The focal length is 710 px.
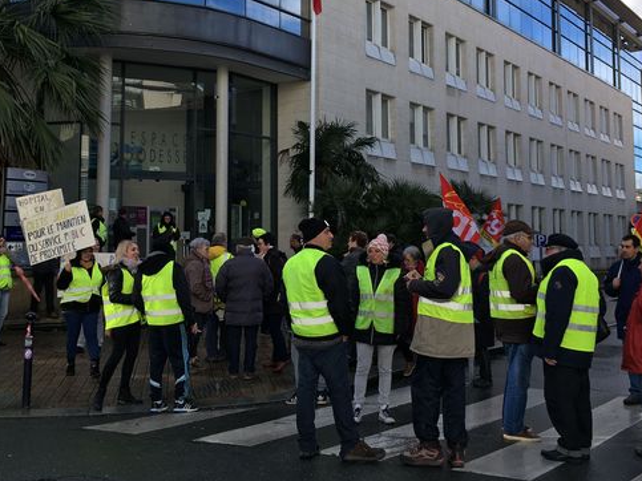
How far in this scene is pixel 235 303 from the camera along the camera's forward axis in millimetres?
8988

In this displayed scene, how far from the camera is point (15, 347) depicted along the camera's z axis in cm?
1180

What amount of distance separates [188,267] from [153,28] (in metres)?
10.4

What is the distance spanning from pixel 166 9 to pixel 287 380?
12330 mm

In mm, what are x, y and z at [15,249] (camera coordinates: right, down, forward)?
(-6525, 185, 15092)

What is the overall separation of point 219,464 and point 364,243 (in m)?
3.58

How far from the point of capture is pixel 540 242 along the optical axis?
90.2 feet

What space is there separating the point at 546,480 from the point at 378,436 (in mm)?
1717

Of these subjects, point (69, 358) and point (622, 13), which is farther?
point (622, 13)

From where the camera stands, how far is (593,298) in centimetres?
552

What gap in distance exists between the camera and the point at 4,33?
1370 centimetres

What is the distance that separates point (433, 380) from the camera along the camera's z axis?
5.44 meters

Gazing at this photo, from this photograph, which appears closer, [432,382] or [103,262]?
[432,382]

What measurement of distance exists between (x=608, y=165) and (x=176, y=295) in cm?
4364

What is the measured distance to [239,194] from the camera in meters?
21.7

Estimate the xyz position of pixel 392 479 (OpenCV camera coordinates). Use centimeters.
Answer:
(51, 169, 504)

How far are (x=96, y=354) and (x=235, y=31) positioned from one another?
41.0ft

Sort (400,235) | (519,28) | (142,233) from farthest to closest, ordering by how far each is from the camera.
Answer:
(519,28), (142,233), (400,235)

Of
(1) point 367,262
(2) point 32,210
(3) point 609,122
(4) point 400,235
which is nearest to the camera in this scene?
(1) point 367,262

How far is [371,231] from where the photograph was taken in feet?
48.7

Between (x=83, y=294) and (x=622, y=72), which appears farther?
(x=622, y=72)

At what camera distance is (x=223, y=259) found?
10.2 meters

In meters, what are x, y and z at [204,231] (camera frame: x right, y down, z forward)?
(-3.40, -0.25, 20.68)
